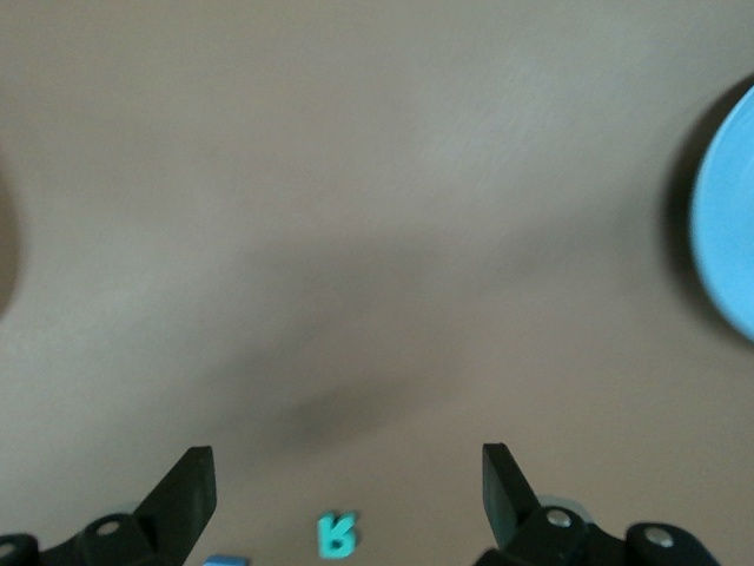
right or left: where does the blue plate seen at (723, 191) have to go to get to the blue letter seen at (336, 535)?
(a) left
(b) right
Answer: a
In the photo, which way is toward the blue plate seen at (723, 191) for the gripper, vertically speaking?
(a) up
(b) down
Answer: a
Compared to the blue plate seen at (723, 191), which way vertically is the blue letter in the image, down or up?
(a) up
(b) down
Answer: b
